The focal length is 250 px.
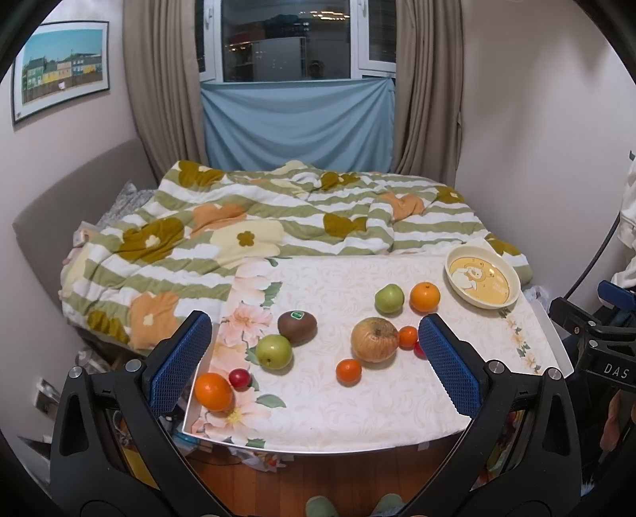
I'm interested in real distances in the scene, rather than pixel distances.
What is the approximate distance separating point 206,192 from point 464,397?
118.8 centimetres

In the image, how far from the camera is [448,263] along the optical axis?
483 millimetres

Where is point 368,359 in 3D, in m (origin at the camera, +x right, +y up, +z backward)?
(0.076, -0.169, -0.321)

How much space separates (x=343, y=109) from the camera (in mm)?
1447

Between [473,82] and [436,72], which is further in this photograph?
[436,72]

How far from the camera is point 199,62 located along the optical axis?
1.17m

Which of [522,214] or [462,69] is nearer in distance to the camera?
[522,214]

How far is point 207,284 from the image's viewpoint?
0.73 metres

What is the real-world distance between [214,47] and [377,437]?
1.94m

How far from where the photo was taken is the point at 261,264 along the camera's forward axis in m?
0.54

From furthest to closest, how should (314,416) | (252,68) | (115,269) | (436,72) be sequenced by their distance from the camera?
(252,68) → (436,72) → (115,269) → (314,416)

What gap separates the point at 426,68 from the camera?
3.541 feet

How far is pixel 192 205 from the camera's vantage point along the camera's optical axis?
1008 millimetres

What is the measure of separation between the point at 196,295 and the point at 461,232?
41.57 inches

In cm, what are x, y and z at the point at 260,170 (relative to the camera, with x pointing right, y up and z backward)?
(-40.3, 52.4, -167.0)

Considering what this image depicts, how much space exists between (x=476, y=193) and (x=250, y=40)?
5.723ft

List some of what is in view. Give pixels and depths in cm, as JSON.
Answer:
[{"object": "kiwi", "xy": [297, 327], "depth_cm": 36.5}, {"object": "orange", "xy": [214, 391], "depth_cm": 26.0}, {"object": "striped floral quilt", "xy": [278, 223], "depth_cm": 93.5}, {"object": "floral table", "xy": [358, 414], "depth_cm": 27.6}, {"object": "big russet apple", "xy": [374, 339], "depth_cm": 31.8}, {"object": "yellow plate", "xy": [482, 281], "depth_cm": 46.0}]

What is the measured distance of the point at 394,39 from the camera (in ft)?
3.73
